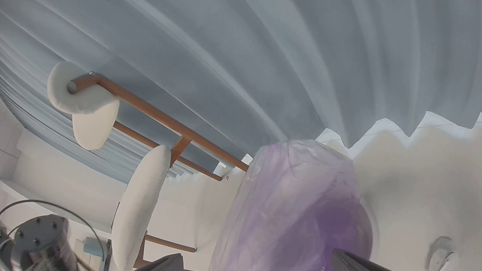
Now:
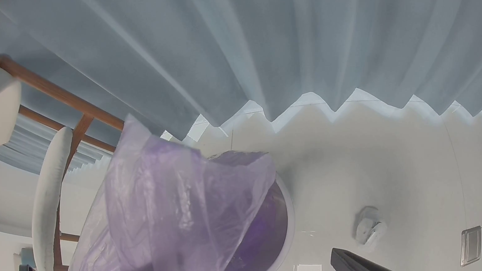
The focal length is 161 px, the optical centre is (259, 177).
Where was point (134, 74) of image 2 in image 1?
[224, 104]
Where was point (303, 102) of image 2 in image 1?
[378, 129]
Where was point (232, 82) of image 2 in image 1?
[311, 112]
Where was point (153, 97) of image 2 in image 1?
[240, 125]
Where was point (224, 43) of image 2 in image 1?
[304, 78]
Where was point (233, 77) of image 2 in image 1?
[311, 108]
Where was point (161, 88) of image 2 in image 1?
[247, 118]
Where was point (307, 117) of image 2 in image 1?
[382, 143]
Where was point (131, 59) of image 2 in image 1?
[221, 92]
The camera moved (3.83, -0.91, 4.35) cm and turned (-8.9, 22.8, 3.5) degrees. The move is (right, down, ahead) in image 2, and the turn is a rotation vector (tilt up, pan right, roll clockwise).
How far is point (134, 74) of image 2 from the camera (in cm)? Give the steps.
Same point in image 1: (224, 104)
Lens distortion: too large to triangulate
Estimated depth: about 33.0 cm
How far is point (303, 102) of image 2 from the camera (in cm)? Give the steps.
Same point in image 1: (378, 129)
Lens distortion: too large to triangulate
Estimated depth: about 52.2 cm
